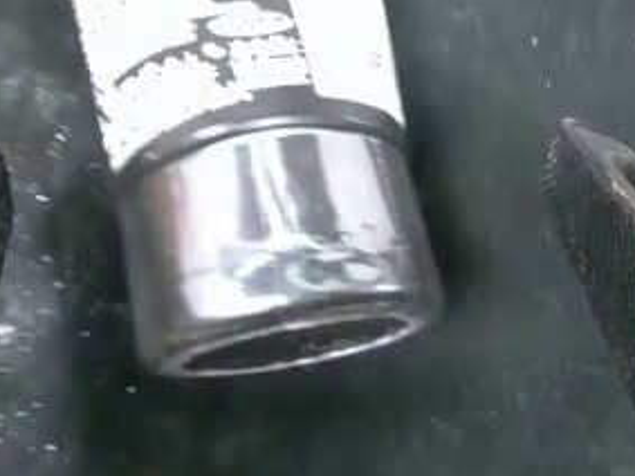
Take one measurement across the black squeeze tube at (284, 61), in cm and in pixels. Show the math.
True span: about 4.9 cm
Edges: (95, 95), (389, 43)
Apparent span = sqrt((389 - 95)^2 + (95 - 43)^2) = 299 px
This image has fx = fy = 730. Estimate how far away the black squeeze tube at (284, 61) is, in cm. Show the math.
Distance = focal length * true span / apparent span = 730 * 4.9 / 299 = 12.0 cm
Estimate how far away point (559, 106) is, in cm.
15.4
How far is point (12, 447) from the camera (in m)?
0.134
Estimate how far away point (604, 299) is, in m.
0.103
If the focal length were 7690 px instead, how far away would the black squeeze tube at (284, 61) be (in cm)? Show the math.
Distance = focal length * true span / apparent span = 7690 * 4.9 / 299 = 126.0 cm
